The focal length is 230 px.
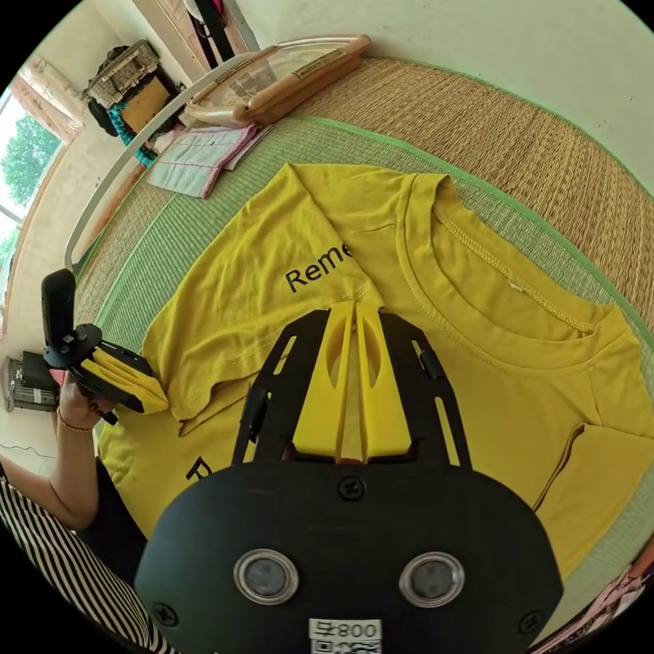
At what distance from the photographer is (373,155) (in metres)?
0.301

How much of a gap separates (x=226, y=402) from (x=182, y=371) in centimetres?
10.9

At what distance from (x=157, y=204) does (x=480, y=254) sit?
29.25 inches

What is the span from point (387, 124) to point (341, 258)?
295mm

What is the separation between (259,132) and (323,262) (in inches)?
15.97

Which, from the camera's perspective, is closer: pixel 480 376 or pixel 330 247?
pixel 480 376

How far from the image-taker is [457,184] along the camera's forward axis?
0.254 metres

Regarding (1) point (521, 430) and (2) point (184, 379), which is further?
(2) point (184, 379)

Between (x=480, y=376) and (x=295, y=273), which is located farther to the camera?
(x=295, y=273)

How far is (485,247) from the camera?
0.229m

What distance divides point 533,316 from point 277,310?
0.328 metres

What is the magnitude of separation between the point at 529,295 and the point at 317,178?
354 mm

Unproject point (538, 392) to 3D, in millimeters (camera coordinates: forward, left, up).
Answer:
(187, -243, -82)

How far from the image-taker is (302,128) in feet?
1.197

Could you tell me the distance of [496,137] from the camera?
0.239 metres

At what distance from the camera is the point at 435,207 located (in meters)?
0.254

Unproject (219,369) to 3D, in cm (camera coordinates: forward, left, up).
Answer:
(31.9, 15.9, -6.3)

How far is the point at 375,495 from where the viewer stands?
4.5 cm

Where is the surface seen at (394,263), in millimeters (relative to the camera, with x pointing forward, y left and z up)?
(264, -81, 78)

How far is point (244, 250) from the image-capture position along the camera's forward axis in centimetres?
33.4

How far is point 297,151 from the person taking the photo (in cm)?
35.3
